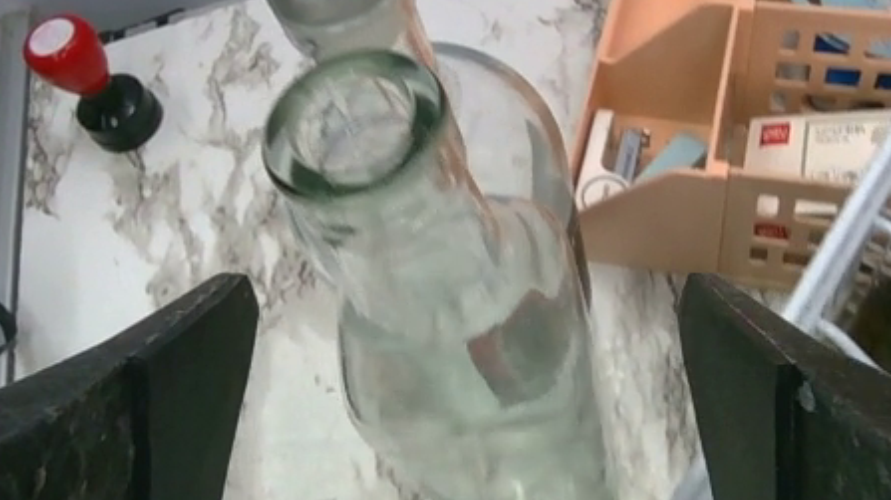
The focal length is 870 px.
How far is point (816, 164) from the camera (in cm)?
35.1
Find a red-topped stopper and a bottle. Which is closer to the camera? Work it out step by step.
Red-topped stopper: pixel (64, 56), depth: about 42.4 cm
Bottle: pixel (441, 251), depth: about 14.9 cm
Depths: 14.9 < 42.4
Closer to the camera: bottle
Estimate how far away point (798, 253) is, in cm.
35.4
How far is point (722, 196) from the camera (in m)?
0.319
